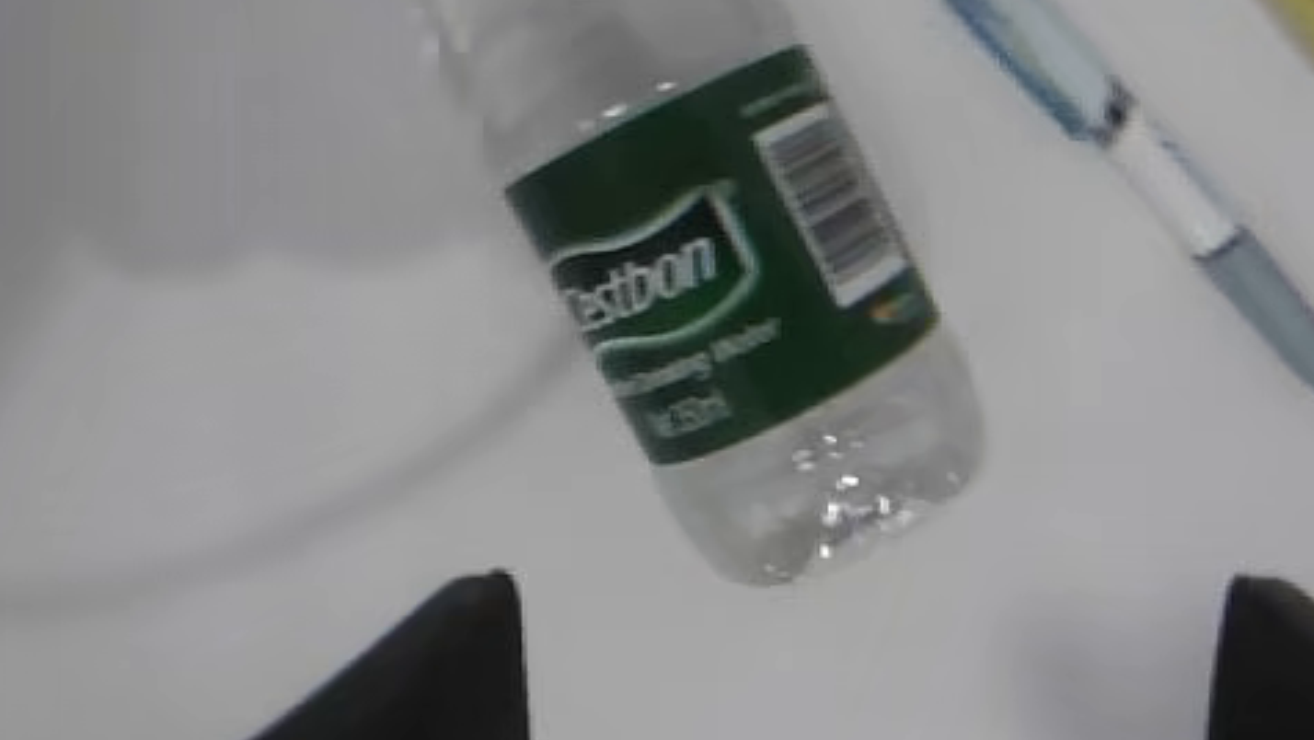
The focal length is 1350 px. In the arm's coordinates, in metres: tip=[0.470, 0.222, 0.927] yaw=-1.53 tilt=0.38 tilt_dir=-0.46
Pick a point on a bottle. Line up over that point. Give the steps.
Bottle: at (674, 156)
Where the gripper would land: (739, 484)
Offset right in the picture ≈ -0.011 m
Offset up in the picture ≈ 0.052 m
Picture right, in the arm's axes = (cos(yaw), sin(yaw)) = (cos(-1.53), sin(-1.53)) = (0.041, -0.999)
Picture up, in the arm's axes = (-sin(yaw), cos(yaw)) = (0.999, 0.041)
Move = offset right × picture right + offset up × picture up = -0.011 × (0.041, -0.999) + 0.052 × (0.999, 0.041) = (0.051, 0.013) m
New position = tip + move = (0.470, 0.222) + (0.051, 0.013) = (0.521, 0.235) m
Distance to move = √(0.051² + 0.013²) = 0.053 m
Already lined up (within 0.02 m)? 0.053 ≥ 0.02, so no
